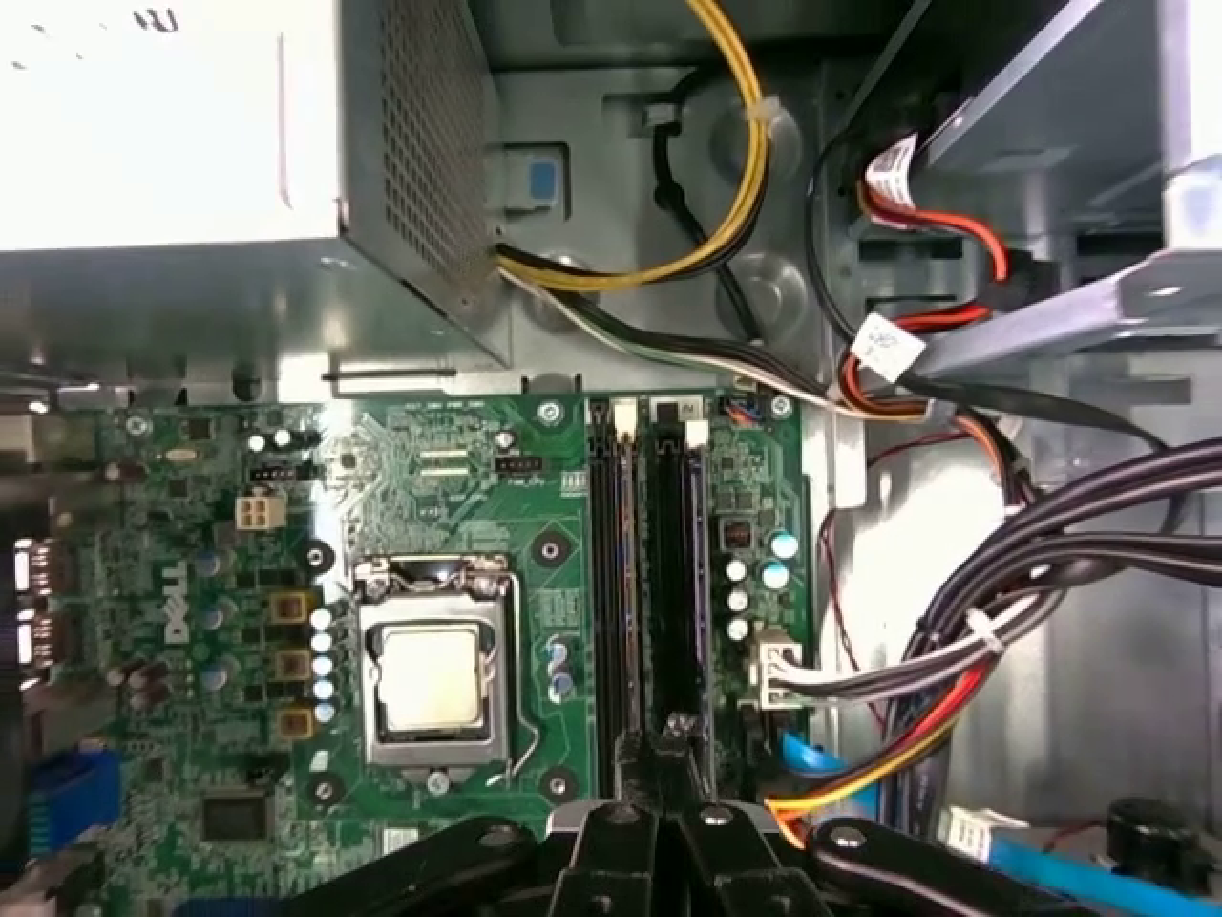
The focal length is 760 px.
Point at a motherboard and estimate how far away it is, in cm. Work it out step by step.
Location: (367, 625)
Edges: (42, 670), (811, 613)
Span in the image = √((811 − 42)² + (670 − 613)²) = 771 px
Actual span ≈ 24.3 cm
Depth = focal length × actual span / span in the image = 760 × 24.3 / 771 = 24.0 cm
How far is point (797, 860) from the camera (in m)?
0.100
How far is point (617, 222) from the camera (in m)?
0.252
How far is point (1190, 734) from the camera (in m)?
0.259
